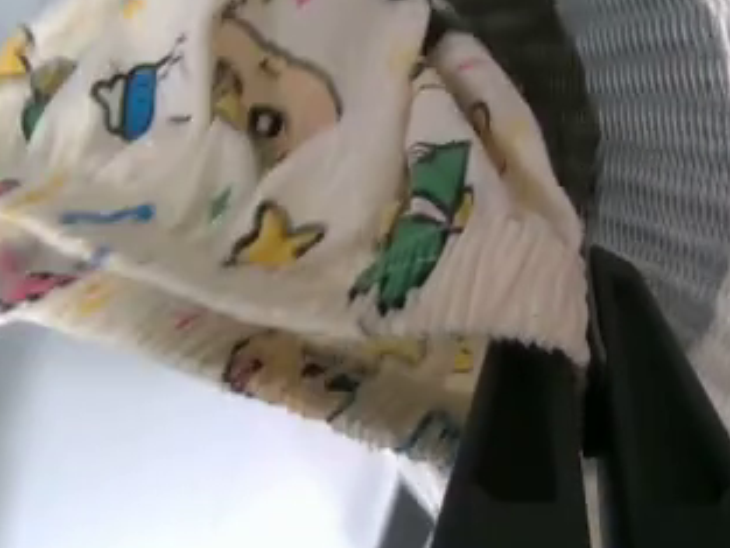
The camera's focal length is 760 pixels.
depth at the spot at pixel (698, 178): 50.6 cm.
straight-line distance the spot at pixel (698, 178) to the spot at pixel (539, 19): 17.3 cm.
estimated depth of the spot at pixel (539, 19): 56.6 cm.
measured distance the spot at pixel (626, 117) to the spot at pixel (5, 369): 52.7 cm.
